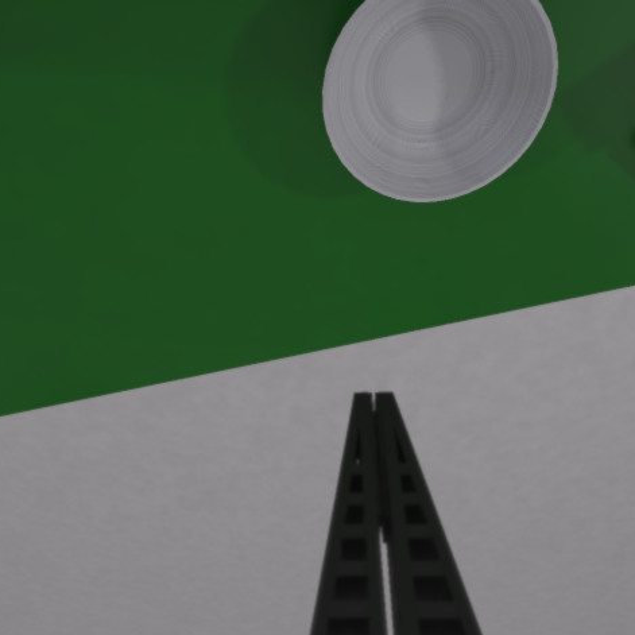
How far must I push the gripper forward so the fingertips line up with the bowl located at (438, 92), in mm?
About 311 millimeters along the axis.
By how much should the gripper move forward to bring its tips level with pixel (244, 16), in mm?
That'd be 317 millimeters.
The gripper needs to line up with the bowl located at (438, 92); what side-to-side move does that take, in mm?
About 70 millimeters to the right, I think.
